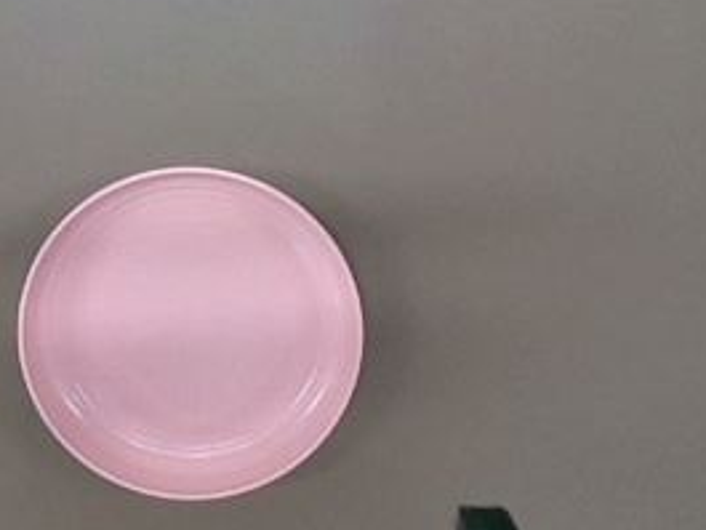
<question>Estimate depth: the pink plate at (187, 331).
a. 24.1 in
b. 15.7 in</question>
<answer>a.</answer>
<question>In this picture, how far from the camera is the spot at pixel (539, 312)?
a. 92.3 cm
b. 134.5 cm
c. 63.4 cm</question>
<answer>c.</answer>
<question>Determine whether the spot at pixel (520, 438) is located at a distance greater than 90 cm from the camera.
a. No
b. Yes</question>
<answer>a.</answer>
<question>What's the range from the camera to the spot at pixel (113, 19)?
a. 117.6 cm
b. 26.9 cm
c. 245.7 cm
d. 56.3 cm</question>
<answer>d.</answer>
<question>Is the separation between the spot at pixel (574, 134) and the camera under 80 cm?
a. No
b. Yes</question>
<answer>b.</answer>
